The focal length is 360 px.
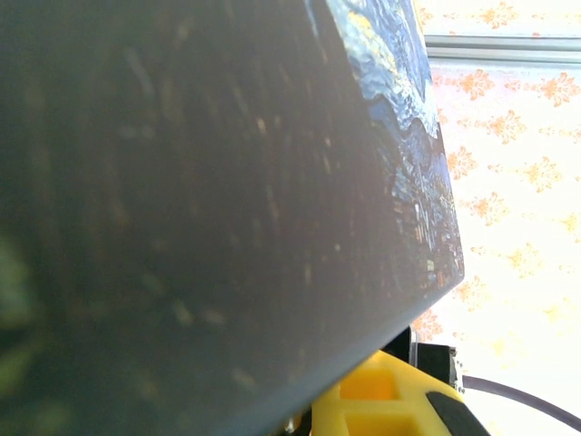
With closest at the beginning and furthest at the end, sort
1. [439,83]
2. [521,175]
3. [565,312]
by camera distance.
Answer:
1. [565,312]
2. [521,175]
3. [439,83]

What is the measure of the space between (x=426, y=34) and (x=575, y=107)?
0.881ft

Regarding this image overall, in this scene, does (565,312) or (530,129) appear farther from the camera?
(530,129)

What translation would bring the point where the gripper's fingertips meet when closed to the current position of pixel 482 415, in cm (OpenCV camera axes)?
(29.9, 26.6, 44.7)

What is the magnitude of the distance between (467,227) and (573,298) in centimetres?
17.7

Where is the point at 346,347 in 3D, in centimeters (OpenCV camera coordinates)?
(1.1, 2.4, 6.6)

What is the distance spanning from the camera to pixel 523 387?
0.541 metres

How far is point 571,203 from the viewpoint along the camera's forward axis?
1.805 ft

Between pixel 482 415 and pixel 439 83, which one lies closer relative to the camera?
pixel 482 415

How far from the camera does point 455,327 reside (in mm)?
582

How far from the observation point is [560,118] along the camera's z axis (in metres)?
0.570

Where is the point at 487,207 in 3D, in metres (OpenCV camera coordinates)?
(0.336, -0.019, 0.590)

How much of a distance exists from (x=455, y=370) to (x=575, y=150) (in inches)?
21.65

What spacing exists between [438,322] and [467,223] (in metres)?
0.171

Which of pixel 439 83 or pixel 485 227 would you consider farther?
pixel 439 83

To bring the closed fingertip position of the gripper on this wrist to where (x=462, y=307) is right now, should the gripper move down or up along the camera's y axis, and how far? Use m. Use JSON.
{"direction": "down", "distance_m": 0.111}

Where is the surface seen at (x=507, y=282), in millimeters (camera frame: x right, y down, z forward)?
(353, 102, 566)

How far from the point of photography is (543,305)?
0.546 meters

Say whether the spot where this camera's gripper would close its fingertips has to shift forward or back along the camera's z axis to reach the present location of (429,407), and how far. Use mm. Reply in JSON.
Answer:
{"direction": "back", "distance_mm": 36}

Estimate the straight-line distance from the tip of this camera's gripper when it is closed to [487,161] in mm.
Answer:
624

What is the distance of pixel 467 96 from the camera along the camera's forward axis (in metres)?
0.624

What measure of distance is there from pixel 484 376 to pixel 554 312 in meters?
0.144

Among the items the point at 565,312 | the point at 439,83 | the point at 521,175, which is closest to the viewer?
the point at 565,312

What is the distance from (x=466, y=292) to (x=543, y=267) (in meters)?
0.119

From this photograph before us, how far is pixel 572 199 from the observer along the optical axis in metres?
0.550

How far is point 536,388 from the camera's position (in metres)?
0.535

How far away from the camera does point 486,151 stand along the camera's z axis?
60.3cm
